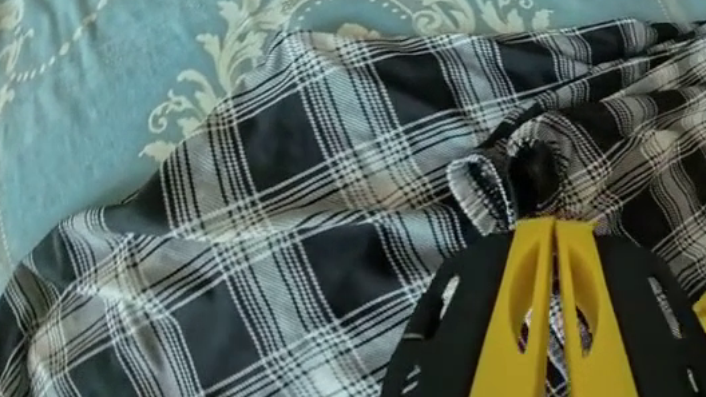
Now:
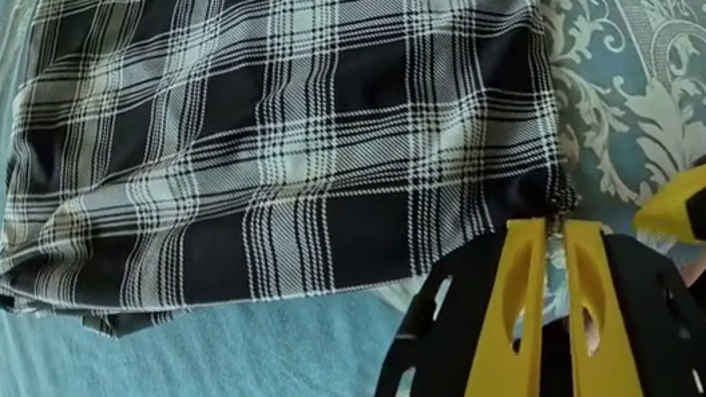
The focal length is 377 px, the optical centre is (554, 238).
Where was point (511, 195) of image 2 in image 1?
out of view
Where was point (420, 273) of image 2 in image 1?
out of view
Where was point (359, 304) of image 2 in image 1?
out of view
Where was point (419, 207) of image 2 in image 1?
out of view
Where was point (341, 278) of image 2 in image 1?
out of view
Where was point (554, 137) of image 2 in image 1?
hidden
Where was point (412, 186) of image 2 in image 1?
out of view
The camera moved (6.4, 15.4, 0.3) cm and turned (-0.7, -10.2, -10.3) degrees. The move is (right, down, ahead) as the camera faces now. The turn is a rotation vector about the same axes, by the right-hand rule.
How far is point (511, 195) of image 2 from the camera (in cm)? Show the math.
Match in image 1: out of view, so can't triangulate
Depth ≈ 19.7 cm
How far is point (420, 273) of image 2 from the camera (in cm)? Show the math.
Match in image 1: out of view, so can't triangulate
Depth ≈ 18.0 cm
